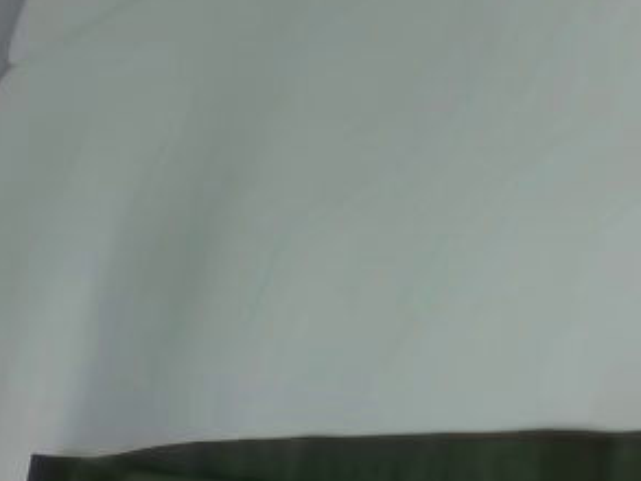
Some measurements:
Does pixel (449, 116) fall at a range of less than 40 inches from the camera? Yes
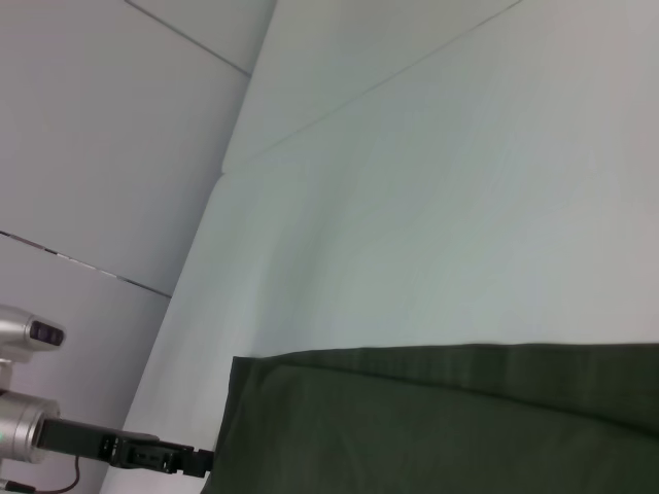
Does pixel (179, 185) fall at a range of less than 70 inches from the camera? Yes
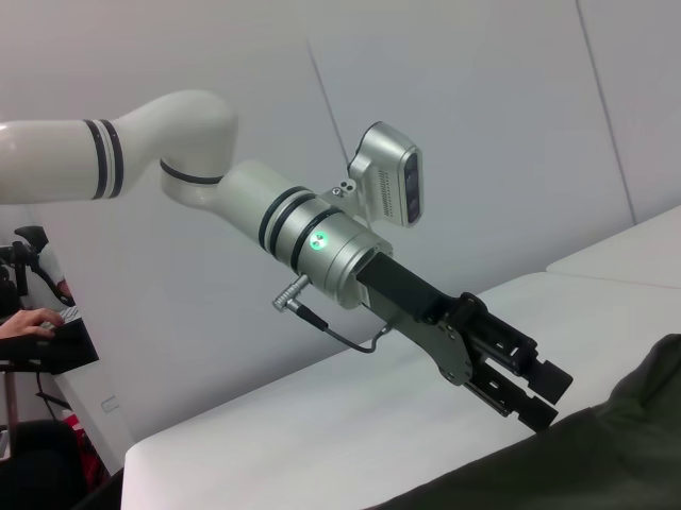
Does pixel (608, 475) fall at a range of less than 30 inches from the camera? Yes
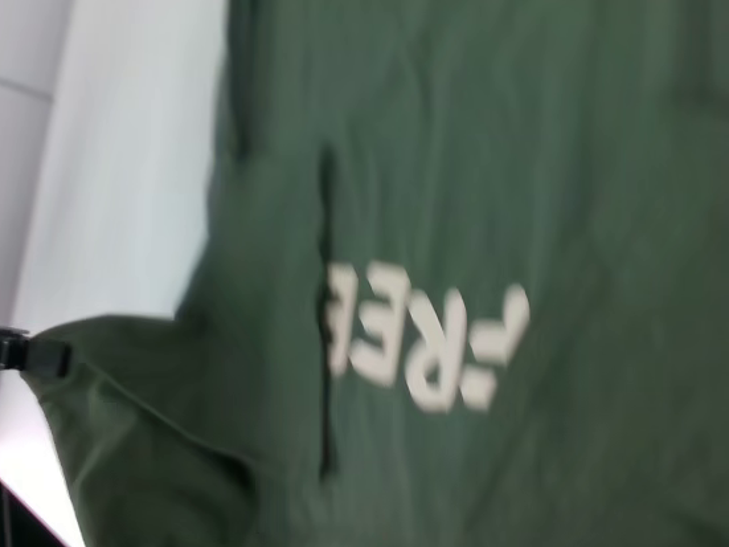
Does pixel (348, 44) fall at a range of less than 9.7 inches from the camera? No
